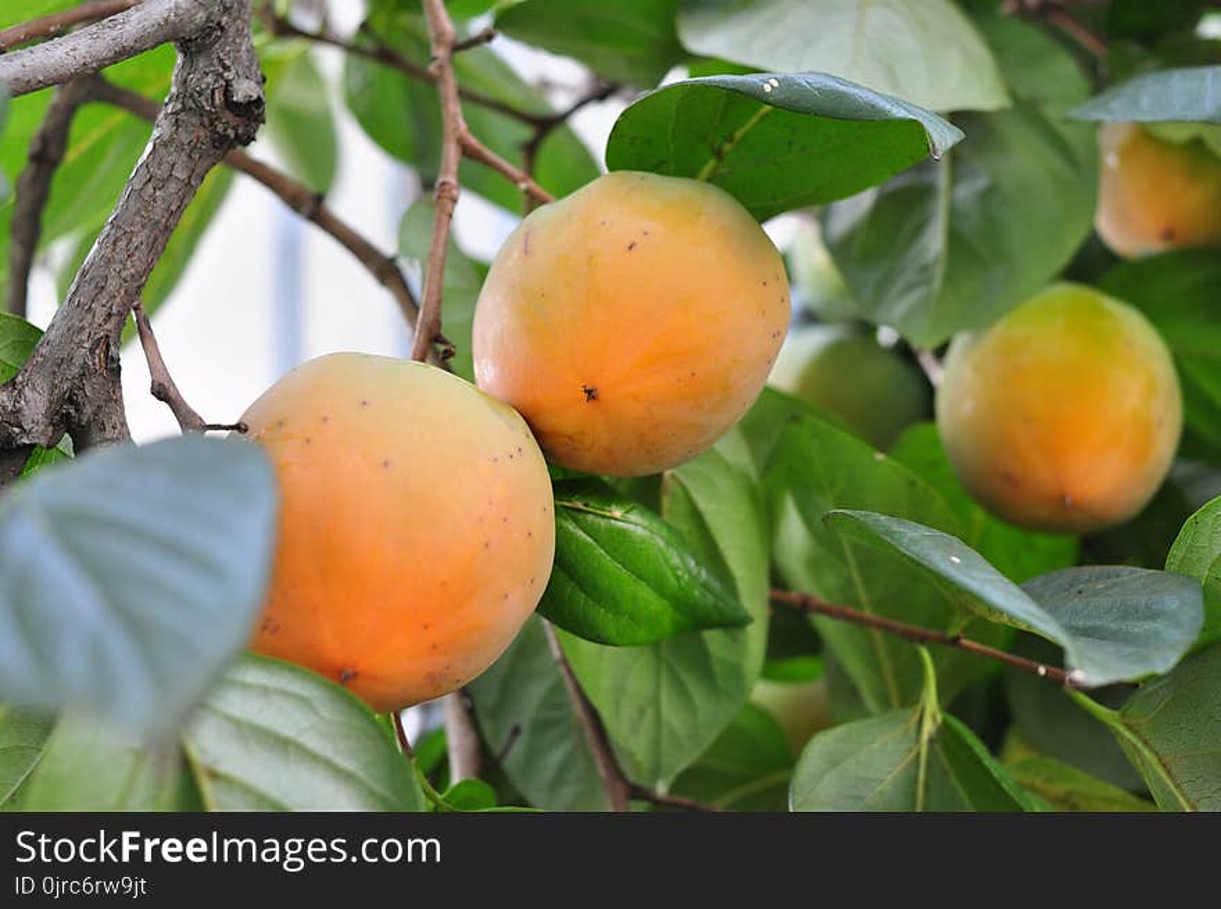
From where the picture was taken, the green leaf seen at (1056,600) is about 48 cm away.
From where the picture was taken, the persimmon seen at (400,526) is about 41 cm away.
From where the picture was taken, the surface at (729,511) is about 59 cm away.
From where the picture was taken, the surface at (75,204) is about 69 cm away.
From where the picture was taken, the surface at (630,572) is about 49 cm away.
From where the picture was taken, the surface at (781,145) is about 50 cm away.
